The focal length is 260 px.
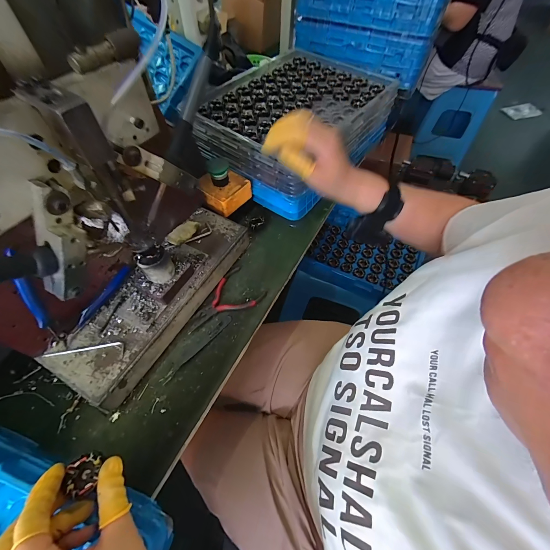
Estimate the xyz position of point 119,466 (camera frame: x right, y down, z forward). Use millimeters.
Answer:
(-131, 162, 223)

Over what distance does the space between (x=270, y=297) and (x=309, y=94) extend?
0.41 meters

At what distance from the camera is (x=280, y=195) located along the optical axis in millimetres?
446

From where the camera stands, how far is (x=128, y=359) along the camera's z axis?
309 millimetres

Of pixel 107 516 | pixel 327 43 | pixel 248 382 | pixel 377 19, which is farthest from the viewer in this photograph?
pixel 327 43

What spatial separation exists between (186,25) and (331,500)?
753mm

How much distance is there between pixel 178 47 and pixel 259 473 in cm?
77.1

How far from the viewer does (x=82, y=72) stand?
0.631 ft

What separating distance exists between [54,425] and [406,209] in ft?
1.82

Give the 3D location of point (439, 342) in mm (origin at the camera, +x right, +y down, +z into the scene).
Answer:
(148, 61, 238)

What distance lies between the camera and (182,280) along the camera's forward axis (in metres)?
0.34

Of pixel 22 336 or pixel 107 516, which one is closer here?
pixel 107 516

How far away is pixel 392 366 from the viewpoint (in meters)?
0.26

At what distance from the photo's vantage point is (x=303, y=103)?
50.1 centimetres

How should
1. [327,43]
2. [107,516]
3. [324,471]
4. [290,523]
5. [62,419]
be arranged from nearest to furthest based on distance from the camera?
[107,516] → [324,471] → [62,419] → [290,523] → [327,43]

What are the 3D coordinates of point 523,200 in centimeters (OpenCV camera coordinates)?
(27.6, -8.3, 29.3)

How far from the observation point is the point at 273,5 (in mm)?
820

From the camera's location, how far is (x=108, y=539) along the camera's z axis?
7.36 inches

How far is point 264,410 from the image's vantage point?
1.692ft

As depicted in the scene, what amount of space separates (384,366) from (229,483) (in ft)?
1.11

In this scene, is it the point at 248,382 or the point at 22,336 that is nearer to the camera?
the point at 22,336

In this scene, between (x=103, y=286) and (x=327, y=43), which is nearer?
(x=103, y=286)

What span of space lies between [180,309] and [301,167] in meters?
0.24
